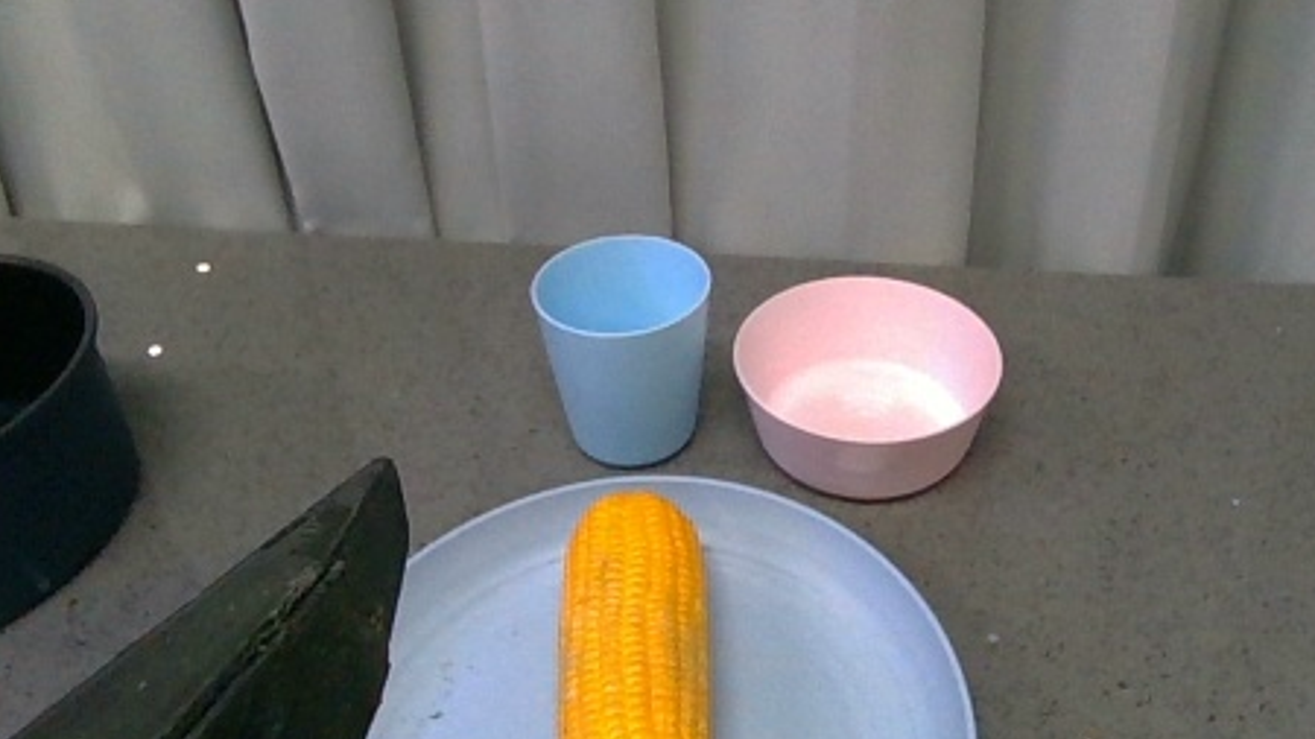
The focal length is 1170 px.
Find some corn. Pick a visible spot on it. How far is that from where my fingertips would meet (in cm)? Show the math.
Where the fingertips would meet: at (855, 489), depth ~ 10.0 cm
Corn: at (635, 614), depth ~ 38.9 cm
Forward = object depth - fingertip depth = 38.9 - 10.0 = 28.9 cm
Right of the fingertips ~ -5.1 cm
Down from the fingertips ~ 10.7 cm
Distance = sqrt(forward**2 + right**2 + down**2) = sqrt(28.9**2 + (-5.1)**2 + 10.7**2) = 31.2 cm
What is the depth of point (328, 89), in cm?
64.0
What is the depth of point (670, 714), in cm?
36.3
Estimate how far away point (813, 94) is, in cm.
62.5
